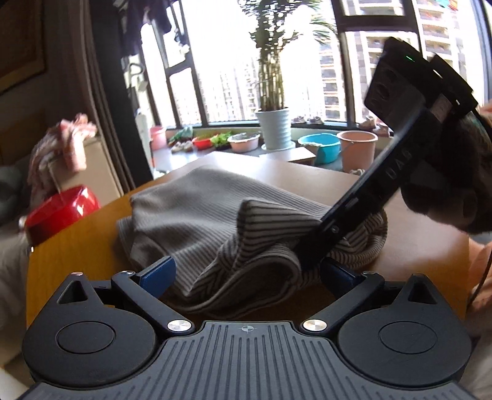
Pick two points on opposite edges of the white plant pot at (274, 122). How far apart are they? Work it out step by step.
Actual size ≈ 25.5 cm
Opposite edges: (261, 131), (290, 128)
Apparent size = √((290 − 261)² + (131 − 128)²) = 29 px
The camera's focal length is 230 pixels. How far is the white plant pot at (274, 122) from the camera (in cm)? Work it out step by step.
Depth = focal length × actual size / apparent size = 230 × 25.5 / 29 = 202.2 cm
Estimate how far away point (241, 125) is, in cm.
261.4
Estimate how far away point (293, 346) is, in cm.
5.2
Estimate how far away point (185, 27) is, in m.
2.354
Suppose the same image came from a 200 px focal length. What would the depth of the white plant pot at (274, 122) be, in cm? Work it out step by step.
Depth = focal length × actual size / apparent size = 200 × 25.5 / 29 = 175.9 cm
